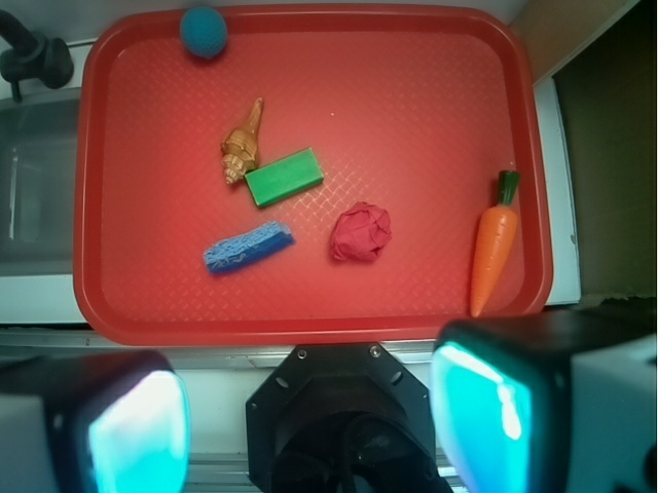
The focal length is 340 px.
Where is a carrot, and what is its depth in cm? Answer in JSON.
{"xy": [492, 248], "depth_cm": 27.5}
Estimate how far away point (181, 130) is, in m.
0.302
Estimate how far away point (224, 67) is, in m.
0.307
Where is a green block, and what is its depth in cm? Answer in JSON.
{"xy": [285, 175], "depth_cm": 28.5}
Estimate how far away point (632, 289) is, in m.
0.248
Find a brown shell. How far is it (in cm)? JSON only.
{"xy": [244, 145], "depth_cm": 27.3}
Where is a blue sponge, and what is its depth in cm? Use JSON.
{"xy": [248, 248], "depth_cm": 26.6}
